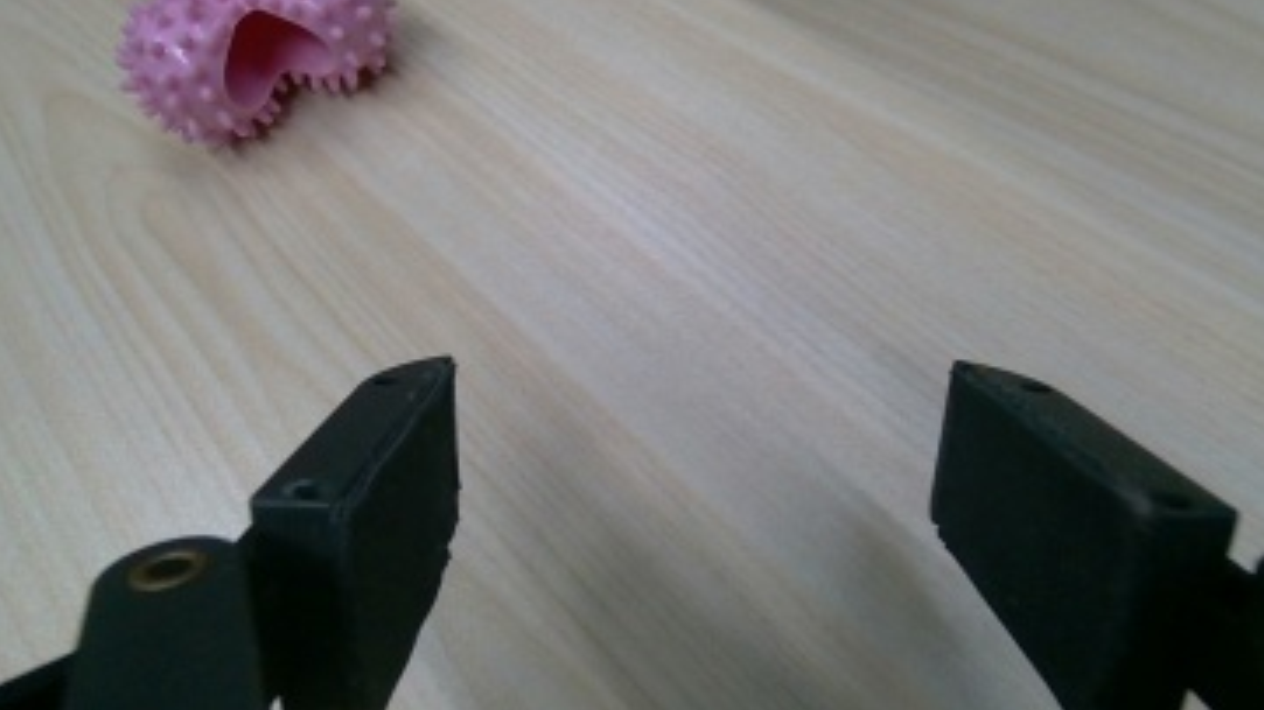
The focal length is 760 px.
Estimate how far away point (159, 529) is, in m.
0.133
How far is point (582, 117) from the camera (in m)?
0.163
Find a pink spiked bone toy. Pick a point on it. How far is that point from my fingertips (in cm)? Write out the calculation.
Where the fingertips would meet: pixel (682, 393), depth ~ 11.2 cm
Pink spiked bone toy: pixel (264, 15), depth ~ 16.2 cm
Ahead = object depth - fingertip depth = 16.2 - 11.2 = 5.0 cm
Right of the fingertips ~ -8.5 cm
Down from the fingertips ~ -7.8 cm
Distance = sqrt(ahead**2 + right**2 + down**2) = sqrt(5.0**2 + (-8.5)**2 + (-7.8)**2) = 12.6 cm
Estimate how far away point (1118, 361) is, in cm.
12.5
